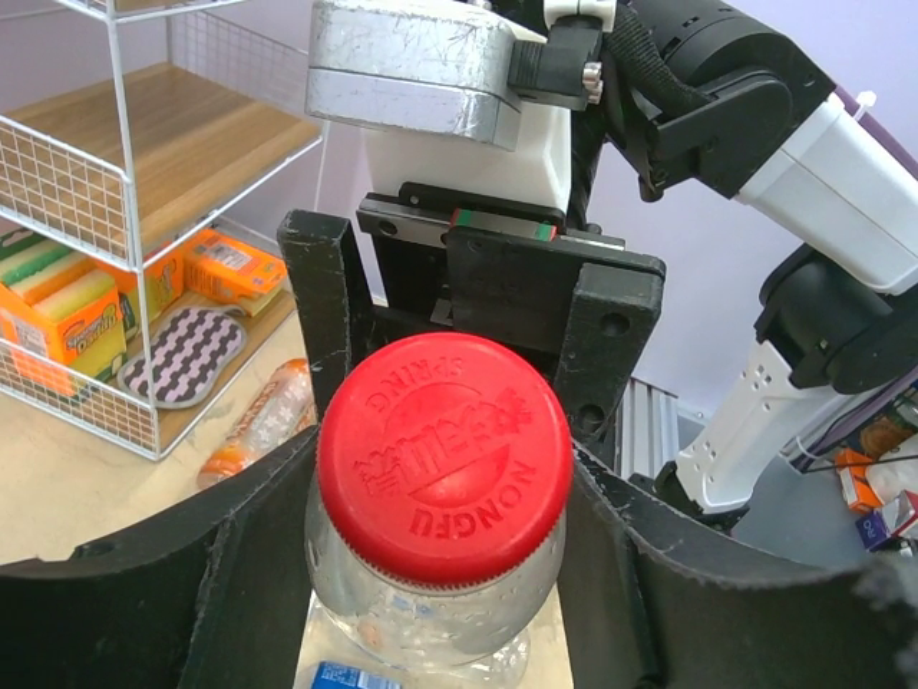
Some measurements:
From the image, the width of the red cap at <445, 460> is estimated at 3.3 cm.
In this image, the depth of the red cap at <445, 460> is roughly 7.2 cm.
